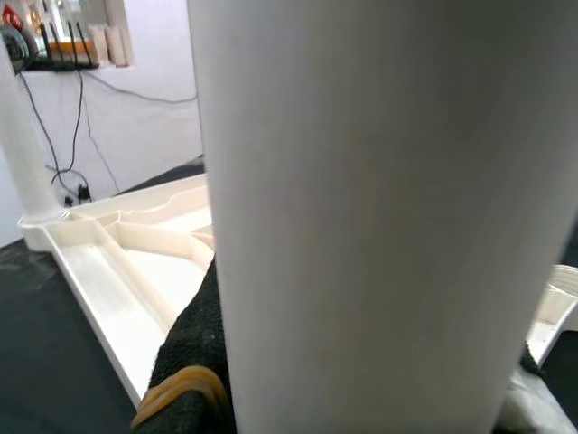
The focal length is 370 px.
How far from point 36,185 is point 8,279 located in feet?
0.281

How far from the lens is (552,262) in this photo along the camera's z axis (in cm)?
5.7

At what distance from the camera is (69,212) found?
33.6cm

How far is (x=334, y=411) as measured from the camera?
0.066 m

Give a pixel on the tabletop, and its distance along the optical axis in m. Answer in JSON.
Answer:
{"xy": [126, 263], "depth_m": 0.280}

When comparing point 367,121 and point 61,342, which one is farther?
point 61,342

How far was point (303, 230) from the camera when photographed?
5.5cm

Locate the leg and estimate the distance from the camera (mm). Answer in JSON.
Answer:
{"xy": [379, 218], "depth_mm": 51}

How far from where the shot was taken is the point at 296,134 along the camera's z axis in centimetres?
5.1

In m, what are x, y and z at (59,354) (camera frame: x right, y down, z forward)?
(-0.146, 0.090, 0.229)

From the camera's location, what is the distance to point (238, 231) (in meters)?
0.060

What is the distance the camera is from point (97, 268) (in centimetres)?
28.5

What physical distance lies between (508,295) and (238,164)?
0.151 ft

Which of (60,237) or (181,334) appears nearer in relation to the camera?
(181,334)

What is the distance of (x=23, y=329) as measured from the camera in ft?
0.808

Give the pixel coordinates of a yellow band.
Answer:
(181, 389)

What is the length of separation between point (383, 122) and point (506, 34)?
0.016m

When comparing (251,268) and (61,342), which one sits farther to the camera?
(61,342)

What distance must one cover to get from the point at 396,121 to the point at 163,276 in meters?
0.266

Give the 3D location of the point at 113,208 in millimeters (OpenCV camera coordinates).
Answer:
(-170, -4, 351)
